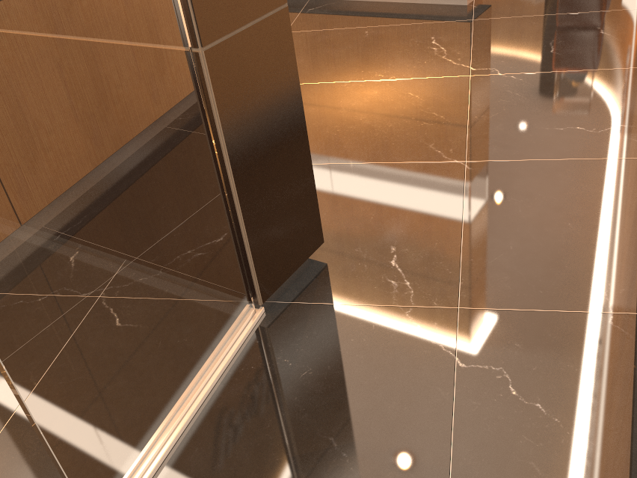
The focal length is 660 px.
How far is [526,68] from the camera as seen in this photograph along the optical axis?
3.75 metres

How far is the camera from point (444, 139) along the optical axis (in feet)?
10.4

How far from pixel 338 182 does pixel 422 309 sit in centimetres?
94

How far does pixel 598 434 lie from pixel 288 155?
4.03ft

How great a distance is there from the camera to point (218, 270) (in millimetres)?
2008

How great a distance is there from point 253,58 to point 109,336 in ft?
2.92

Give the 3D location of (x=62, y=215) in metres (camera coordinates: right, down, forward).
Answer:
(-0.54, -0.05, 1.40)

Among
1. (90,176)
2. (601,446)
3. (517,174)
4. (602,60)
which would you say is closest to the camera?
(90,176)

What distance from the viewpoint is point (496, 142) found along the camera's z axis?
3.08m

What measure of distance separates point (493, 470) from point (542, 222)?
45.0 inches

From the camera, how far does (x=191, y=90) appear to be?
1.77 meters

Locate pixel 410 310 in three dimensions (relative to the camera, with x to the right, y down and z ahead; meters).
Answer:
(0.31, 0.24, 2.20)

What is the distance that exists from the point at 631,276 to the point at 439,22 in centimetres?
290

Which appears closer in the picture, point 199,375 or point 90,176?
point 90,176

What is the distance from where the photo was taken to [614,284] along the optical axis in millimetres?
2175

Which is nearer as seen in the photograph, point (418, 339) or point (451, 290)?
point (418, 339)

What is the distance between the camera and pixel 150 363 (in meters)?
1.74

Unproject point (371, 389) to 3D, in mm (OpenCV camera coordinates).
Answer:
(157, 441, 1938)

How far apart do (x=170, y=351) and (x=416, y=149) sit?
1.73 m

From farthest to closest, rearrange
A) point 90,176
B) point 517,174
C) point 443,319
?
1. point 517,174
2. point 443,319
3. point 90,176

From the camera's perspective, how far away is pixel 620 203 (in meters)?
2.55

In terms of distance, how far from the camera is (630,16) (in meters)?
4.21

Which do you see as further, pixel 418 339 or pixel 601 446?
pixel 418 339
